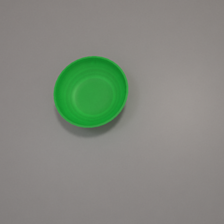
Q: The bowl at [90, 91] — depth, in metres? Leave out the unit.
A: 0.402
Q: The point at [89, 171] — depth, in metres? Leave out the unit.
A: 0.369
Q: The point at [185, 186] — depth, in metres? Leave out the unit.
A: 0.344
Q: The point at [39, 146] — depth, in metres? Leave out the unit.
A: 0.392
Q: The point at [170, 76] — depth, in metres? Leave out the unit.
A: 0.395
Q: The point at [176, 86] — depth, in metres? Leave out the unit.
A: 0.389
